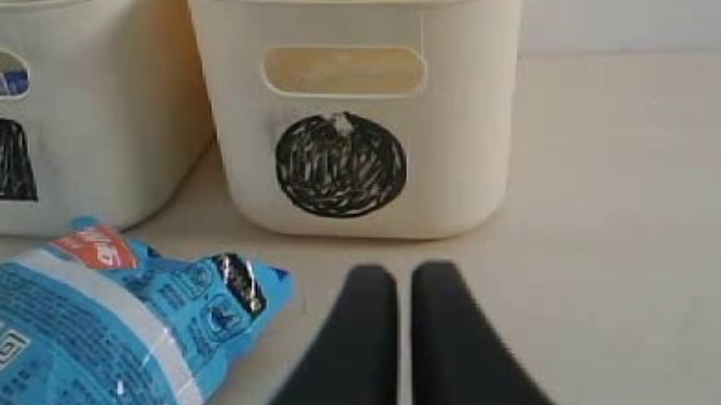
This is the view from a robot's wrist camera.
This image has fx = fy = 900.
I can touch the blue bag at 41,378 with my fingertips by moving 13.1 centimeters to the left, 14.4 centimeters down and 17.3 centimeters forward.
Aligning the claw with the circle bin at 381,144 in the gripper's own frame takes 1.0 centimeters to the left and 11.5 centimeters down.
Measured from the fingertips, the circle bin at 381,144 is 33.3 centimeters away.
